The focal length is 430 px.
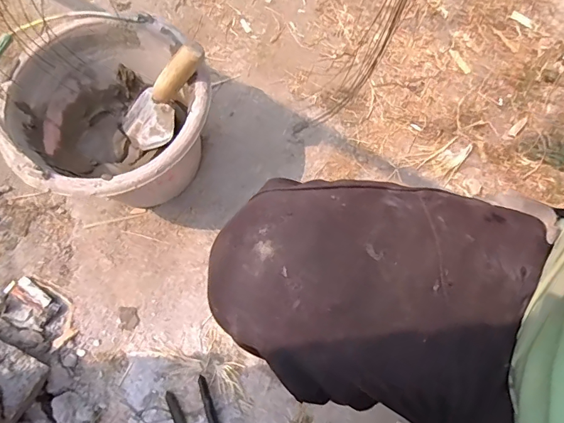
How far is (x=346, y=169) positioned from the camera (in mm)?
769

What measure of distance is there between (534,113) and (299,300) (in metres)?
0.780

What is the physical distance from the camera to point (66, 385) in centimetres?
63.1

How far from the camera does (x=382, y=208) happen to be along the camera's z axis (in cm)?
32.9

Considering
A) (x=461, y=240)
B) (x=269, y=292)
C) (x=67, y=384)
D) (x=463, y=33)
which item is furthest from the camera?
(x=463, y=33)

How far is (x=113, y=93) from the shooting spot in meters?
0.721

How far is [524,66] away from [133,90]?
2.491 feet

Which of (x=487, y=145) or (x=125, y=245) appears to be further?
(x=487, y=145)

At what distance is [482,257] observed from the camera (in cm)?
34.4

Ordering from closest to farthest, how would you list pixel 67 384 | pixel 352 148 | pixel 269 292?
pixel 269 292 < pixel 67 384 < pixel 352 148

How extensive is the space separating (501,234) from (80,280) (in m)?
0.600

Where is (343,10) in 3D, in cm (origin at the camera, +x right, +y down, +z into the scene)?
(12.5, -40.9, 88.0)

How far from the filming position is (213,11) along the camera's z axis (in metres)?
0.859

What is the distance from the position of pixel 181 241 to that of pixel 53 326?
8.95 inches

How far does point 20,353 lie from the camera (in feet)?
1.981

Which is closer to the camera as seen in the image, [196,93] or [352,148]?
[196,93]

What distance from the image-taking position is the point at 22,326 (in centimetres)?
64.9

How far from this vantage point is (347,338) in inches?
11.97

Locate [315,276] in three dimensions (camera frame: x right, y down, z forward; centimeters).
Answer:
(2.2, 4.3, 28.8)

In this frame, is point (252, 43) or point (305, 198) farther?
point (252, 43)

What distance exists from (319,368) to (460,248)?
14.3 cm

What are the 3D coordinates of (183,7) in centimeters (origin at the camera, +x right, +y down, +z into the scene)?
(-19.5, -40.5, 85.8)

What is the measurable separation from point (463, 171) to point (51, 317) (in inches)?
28.90
